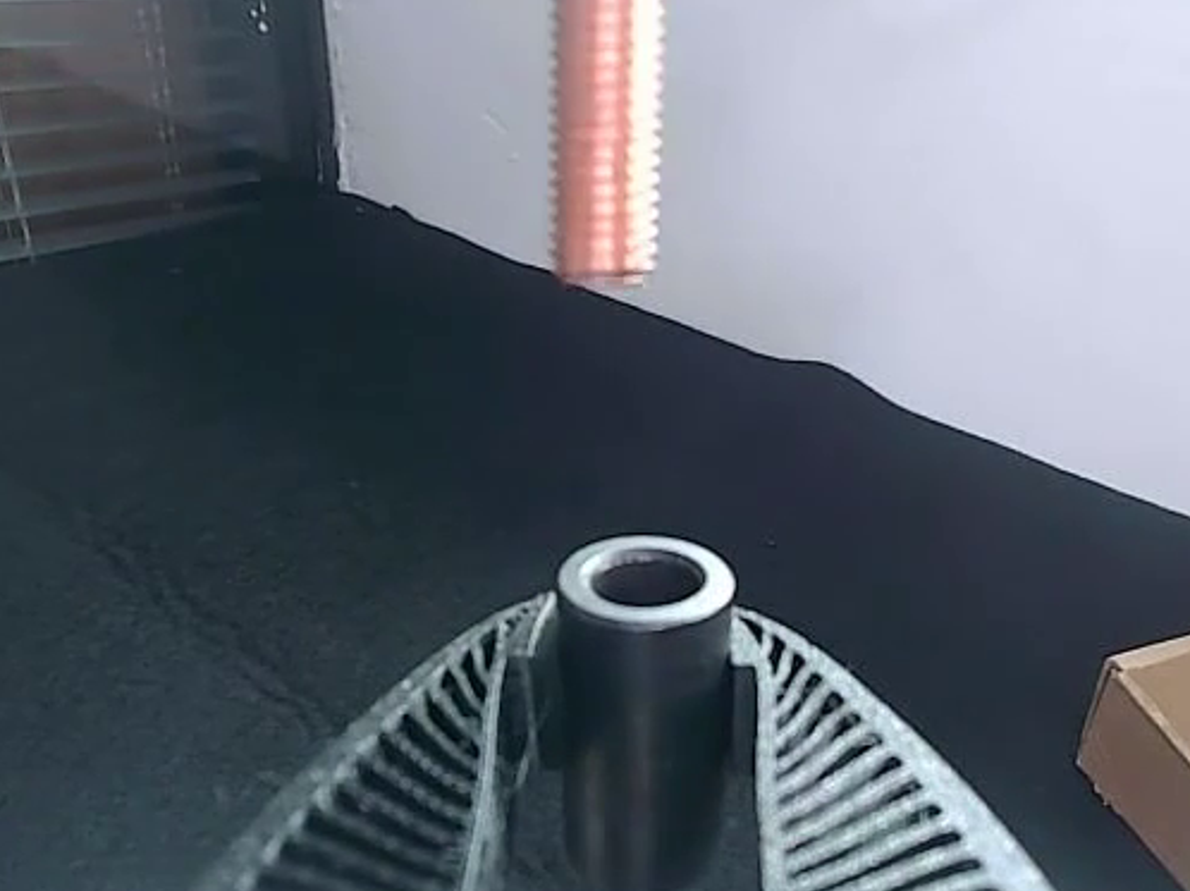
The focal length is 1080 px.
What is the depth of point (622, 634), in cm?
11.6
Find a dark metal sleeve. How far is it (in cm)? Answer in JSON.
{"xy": [624, 588], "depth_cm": 13.1}
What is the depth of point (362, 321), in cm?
61.0
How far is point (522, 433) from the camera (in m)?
0.51
